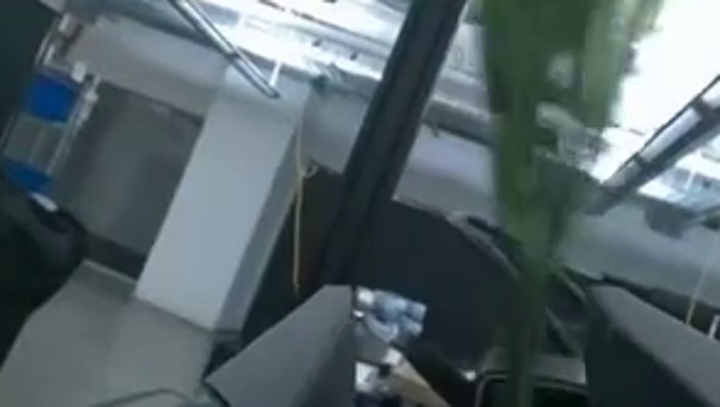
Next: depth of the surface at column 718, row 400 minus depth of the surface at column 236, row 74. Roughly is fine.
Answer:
-505 cm
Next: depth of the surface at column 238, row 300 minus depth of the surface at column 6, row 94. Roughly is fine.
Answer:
232 cm
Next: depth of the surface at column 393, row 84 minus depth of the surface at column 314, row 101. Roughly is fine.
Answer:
-456 cm
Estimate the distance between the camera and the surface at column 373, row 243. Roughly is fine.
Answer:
61 cm
